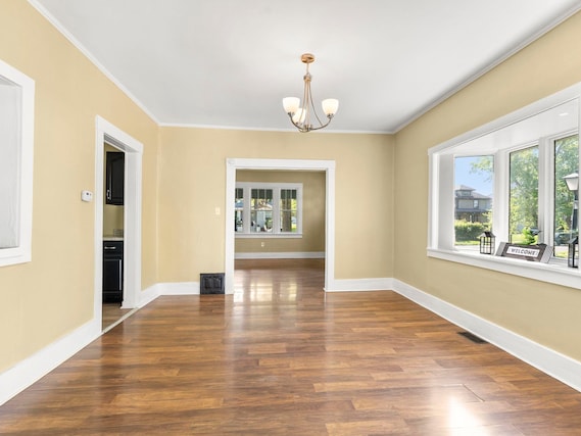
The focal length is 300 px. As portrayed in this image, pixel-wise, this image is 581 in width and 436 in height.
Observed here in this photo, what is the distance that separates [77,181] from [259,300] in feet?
8.91

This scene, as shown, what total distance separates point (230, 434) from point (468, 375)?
180 cm

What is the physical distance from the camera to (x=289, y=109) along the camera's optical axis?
2.77 meters

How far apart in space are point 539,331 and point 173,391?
284 centimetres

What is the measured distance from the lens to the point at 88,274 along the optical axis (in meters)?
2.90

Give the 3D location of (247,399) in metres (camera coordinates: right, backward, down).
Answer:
(-0.28, -1.99, 1.19)

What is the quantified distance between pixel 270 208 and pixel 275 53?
650cm

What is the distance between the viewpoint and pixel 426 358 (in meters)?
2.56

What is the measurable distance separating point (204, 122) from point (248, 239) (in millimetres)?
4773

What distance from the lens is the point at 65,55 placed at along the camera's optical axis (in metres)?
2.50

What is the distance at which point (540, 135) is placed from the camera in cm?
307

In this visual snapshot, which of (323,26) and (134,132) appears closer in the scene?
(323,26)

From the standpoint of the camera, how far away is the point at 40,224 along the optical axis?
7.43 feet

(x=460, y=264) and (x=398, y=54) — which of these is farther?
(x=460, y=264)

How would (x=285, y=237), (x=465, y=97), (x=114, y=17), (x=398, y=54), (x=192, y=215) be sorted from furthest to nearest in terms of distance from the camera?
(x=285, y=237)
(x=192, y=215)
(x=465, y=97)
(x=398, y=54)
(x=114, y=17)

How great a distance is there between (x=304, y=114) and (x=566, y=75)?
6.82ft

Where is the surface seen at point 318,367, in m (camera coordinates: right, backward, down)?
(0.22, -2.42, 1.19)

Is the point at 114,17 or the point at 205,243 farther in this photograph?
the point at 205,243

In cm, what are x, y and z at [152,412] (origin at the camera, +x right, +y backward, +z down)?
(-84, -186, 118)

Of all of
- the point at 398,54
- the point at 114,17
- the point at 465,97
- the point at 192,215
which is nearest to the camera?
the point at 114,17

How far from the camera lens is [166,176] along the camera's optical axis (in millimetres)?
4759

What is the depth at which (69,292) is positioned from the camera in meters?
2.62

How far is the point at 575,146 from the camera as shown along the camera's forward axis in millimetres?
2853
